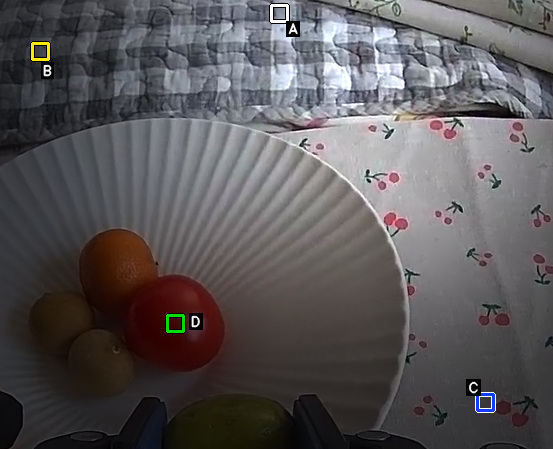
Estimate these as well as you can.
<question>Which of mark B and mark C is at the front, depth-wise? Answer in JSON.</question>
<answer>{"answer": "mark C"}</answer>
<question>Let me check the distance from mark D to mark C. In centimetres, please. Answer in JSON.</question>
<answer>{"answer_cm": 12.7}</answer>
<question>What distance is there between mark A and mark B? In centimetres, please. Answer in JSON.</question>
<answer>{"answer_cm": 15.3}</answer>
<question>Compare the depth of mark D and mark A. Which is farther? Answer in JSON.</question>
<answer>{"answer": "mark A"}</answer>
